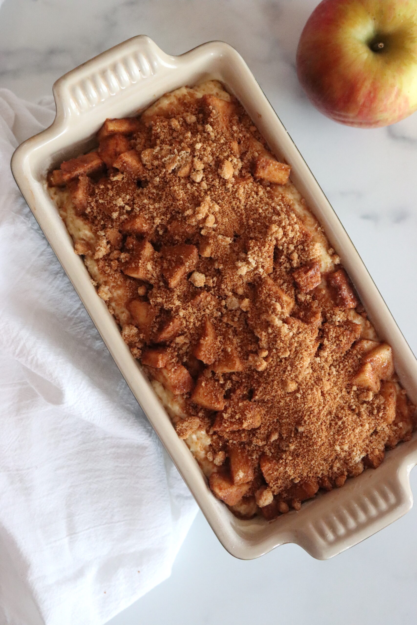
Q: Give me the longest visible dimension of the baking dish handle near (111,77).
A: Roughly 2.4 inches at its longest.
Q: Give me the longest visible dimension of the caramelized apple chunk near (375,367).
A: Roughly 1.1 inches at its longest.
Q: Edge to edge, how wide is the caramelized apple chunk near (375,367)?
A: I'd say 0.7 inches.
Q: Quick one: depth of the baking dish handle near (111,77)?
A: Depth: 14.3 inches.
